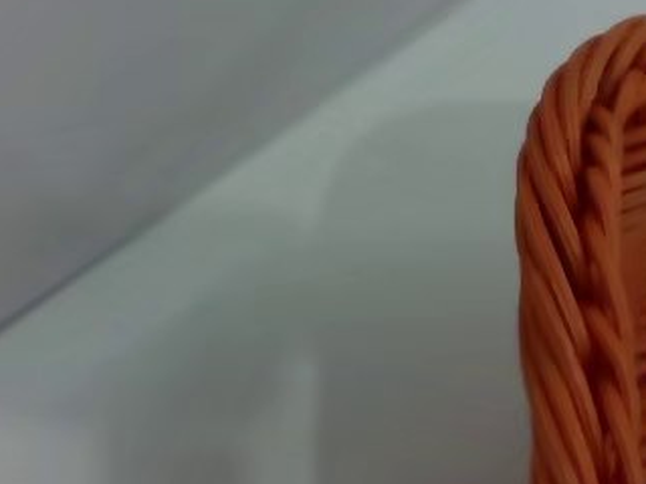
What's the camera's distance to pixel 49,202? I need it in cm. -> 28.2
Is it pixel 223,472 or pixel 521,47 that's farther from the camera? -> pixel 521,47
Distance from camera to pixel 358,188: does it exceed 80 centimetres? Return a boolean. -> false
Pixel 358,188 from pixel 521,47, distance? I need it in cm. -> 6.1
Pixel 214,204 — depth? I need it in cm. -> 32.2
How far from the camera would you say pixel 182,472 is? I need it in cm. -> 29.3
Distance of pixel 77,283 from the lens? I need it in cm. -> 31.2
